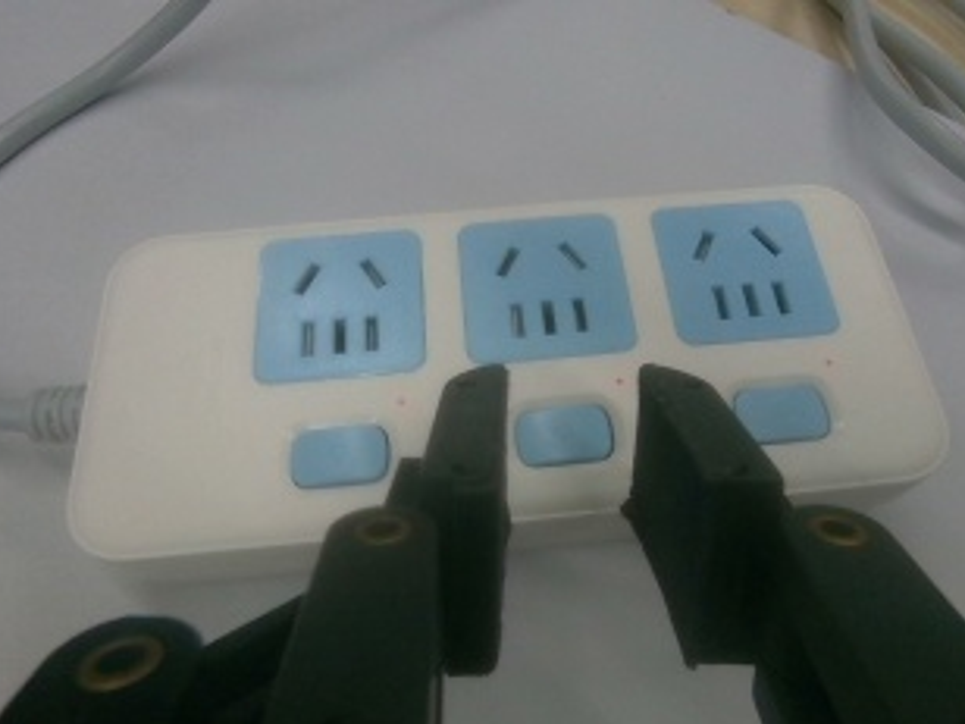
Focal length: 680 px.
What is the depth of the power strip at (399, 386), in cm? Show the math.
True size ≈ 16.5 cm
Edge pixels: (86, 415), (912, 340)
Apparent size = √((912 − 86)² + (415 − 340)²) = 829 px
Depth = focal length × true size / apparent size = 680 × 16.5 / 829 = 13.5 cm
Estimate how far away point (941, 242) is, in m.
0.18
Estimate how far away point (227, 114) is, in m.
0.21
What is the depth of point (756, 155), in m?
0.20
